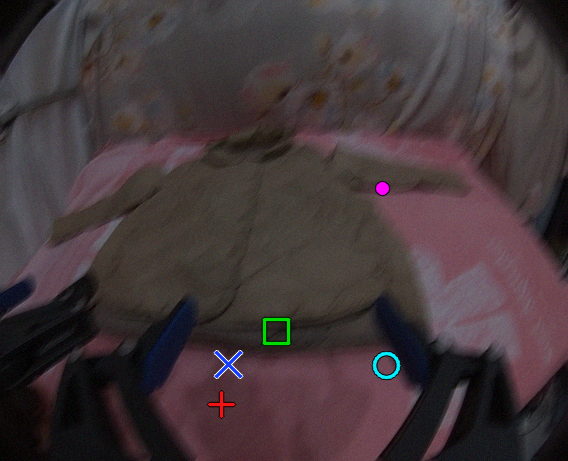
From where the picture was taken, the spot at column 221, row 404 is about 16.1 cm away.
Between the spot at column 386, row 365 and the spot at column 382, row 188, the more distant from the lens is the spot at column 382, row 188.
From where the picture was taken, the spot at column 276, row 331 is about 20.1 cm away.
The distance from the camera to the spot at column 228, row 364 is 19.4 cm.
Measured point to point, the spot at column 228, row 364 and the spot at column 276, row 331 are 6.4 cm apart.
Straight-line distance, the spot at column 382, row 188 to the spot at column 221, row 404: 51.2 cm.
